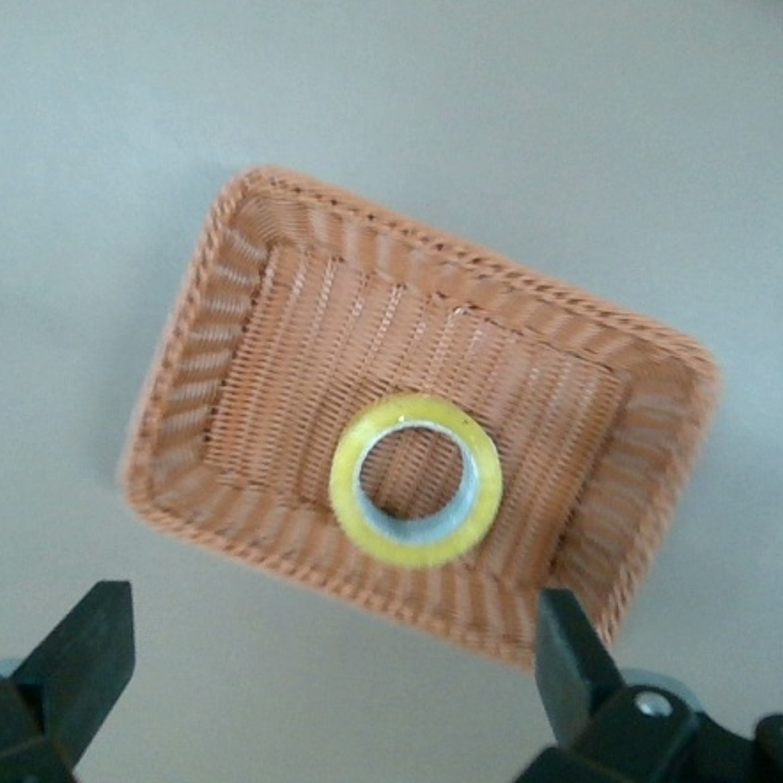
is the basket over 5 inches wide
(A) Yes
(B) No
A
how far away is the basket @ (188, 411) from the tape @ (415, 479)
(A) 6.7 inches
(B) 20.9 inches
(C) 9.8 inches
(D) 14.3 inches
A
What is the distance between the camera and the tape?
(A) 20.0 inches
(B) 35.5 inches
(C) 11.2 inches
A
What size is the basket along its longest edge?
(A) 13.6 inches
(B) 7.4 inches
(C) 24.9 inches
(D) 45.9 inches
A
